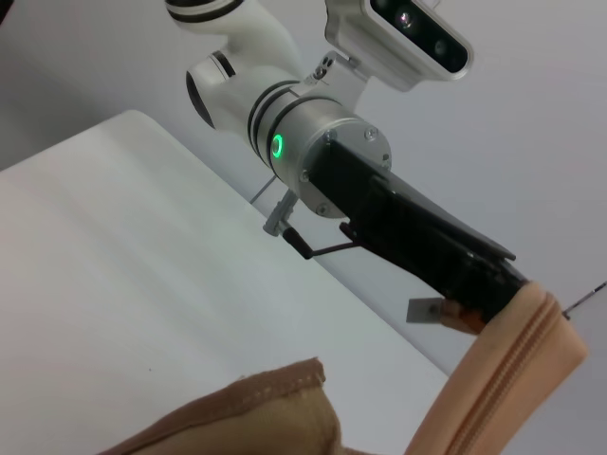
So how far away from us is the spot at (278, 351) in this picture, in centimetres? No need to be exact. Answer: around 58 centimetres
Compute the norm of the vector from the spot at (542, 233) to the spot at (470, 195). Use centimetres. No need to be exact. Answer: around 10 centimetres
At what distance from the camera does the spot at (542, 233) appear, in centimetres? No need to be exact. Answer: around 74 centimetres
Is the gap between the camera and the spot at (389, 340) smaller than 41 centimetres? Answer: no
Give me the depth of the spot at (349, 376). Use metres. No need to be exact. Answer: around 0.64 metres
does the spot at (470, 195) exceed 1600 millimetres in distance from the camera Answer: no
